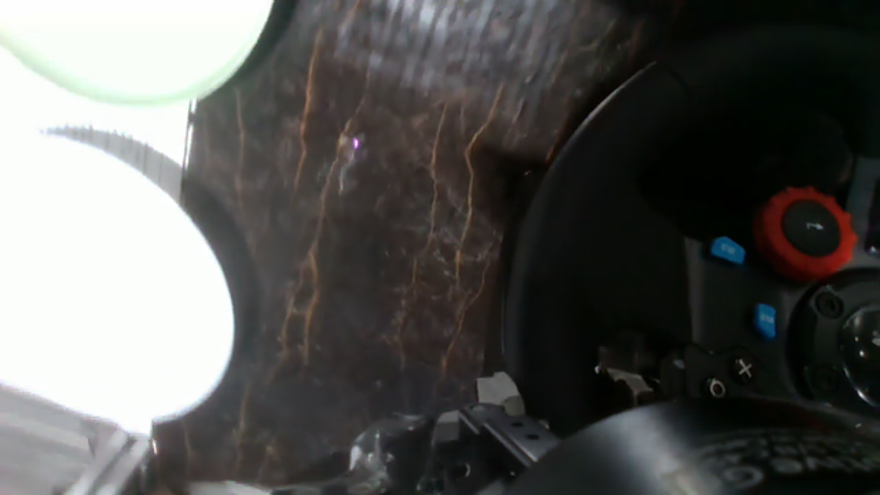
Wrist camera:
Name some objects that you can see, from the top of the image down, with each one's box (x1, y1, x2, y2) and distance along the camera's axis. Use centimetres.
- pale green bowl: [0, 0, 272, 104]; 35.9 cm
- white round plate: [0, 135, 234, 433]; 43.0 cm

